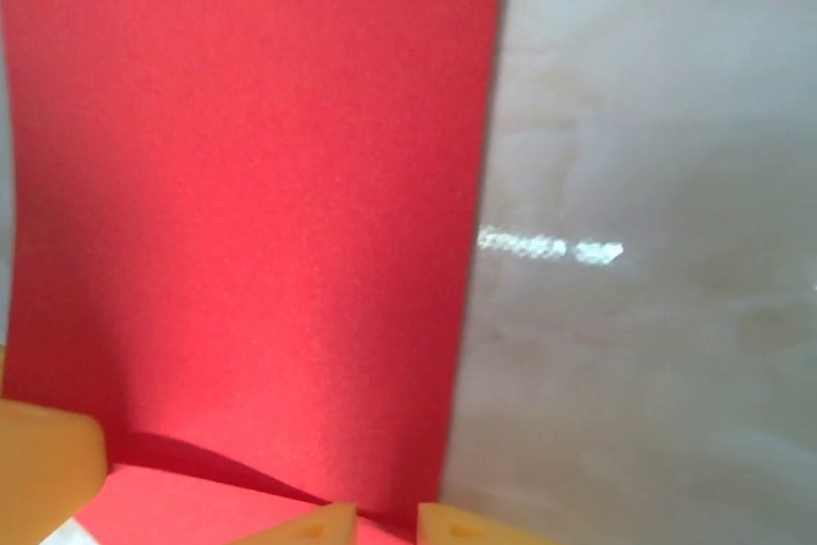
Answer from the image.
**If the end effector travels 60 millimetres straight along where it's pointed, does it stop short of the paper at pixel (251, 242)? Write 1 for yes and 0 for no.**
0

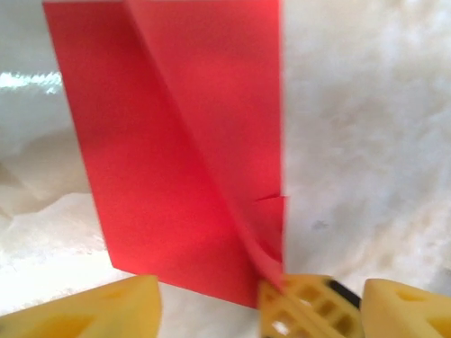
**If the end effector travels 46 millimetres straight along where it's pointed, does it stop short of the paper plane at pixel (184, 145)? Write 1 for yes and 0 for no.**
1

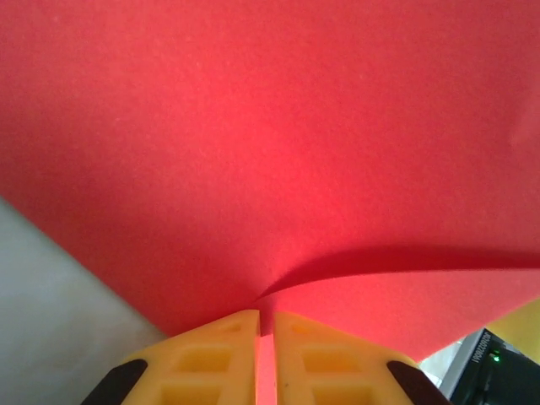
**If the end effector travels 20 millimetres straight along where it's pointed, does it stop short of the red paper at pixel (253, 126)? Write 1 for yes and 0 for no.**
0

